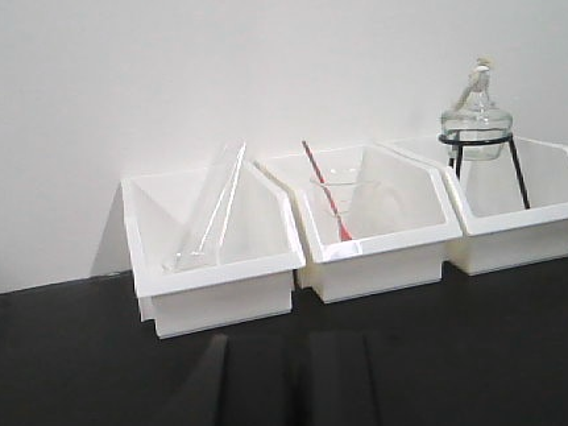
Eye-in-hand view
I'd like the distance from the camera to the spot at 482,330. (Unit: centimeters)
55.0 centimetres
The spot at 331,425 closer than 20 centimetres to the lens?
Yes
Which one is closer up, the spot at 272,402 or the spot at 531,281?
The spot at 272,402
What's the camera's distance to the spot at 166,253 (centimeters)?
72.2 centimetres
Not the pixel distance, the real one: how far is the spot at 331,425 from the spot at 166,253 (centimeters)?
64.8 centimetres
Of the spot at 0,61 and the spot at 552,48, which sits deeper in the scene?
The spot at 552,48
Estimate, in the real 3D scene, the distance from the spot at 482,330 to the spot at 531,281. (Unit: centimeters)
11.9 centimetres
